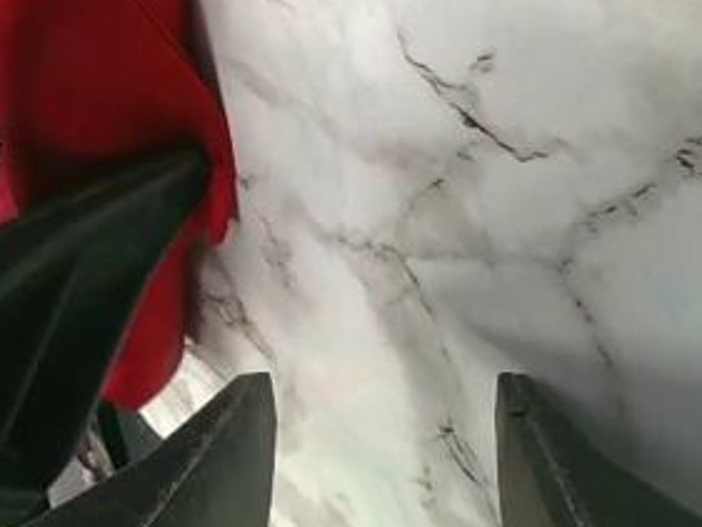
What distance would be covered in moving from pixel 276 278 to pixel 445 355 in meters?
0.062

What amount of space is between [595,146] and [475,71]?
0.071 ft

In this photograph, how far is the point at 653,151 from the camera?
0.105 metres

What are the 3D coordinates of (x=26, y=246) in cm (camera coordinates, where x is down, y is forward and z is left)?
(-0.3, 18.3, 5.9)

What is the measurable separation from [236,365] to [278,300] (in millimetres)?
54

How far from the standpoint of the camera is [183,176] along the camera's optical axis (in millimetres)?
205

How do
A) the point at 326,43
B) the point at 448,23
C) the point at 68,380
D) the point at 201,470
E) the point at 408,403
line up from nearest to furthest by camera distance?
1. the point at 201,470
2. the point at 448,23
3. the point at 326,43
4. the point at 408,403
5. the point at 68,380

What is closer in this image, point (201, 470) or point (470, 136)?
point (201, 470)

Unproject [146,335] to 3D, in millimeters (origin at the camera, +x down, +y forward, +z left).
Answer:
(18, 253, 52)

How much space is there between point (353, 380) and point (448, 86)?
0.087 m

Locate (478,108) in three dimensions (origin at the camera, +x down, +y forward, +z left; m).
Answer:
(-0.020, 0.129, -0.017)

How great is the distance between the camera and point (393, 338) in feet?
0.589

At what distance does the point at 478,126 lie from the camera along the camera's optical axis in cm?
13.1

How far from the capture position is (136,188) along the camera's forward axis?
7.80 inches

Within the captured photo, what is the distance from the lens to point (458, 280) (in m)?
0.152

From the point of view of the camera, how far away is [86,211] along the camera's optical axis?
0.192 metres

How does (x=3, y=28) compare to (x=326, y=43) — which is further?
(x=3, y=28)

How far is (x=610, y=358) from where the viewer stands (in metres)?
0.127

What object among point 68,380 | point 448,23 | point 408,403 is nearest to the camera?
point 448,23

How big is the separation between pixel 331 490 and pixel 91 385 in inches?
2.58

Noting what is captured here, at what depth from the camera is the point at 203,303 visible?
0.892 feet

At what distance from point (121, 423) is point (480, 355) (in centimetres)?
35.2
